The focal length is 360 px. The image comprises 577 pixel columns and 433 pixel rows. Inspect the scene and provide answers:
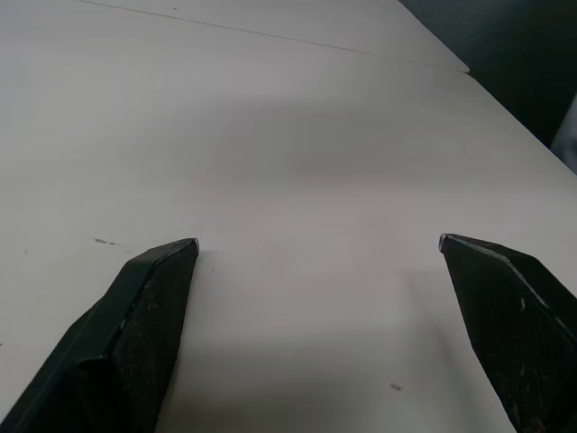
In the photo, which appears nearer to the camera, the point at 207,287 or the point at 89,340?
the point at 89,340

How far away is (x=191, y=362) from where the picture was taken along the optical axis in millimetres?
86

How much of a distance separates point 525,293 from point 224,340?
0.07 metres

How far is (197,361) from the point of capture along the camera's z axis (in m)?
0.09

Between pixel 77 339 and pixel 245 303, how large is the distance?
1.87 inches

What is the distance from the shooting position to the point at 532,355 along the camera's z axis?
65 millimetres

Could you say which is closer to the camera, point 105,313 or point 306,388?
point 105,313

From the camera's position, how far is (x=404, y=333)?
0.10m

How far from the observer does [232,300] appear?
10.0 cm

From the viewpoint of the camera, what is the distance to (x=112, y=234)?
0.350 feet

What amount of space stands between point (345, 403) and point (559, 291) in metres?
0.05

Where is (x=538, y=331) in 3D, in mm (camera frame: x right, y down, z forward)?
(46, 21, 64)

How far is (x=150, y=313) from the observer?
69mm

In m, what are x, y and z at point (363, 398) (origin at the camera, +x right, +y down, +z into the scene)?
(0.020, 0.045, 0.088)

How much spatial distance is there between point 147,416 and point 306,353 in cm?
4.1

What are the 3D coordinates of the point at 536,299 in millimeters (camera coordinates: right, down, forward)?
(46, 15, 64)

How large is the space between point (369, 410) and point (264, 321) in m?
0.03

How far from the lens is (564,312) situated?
6.1 cm

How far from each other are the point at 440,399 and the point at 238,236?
72 millimetres

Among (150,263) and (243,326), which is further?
(243,326)

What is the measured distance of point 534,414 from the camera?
6.4 centimetres
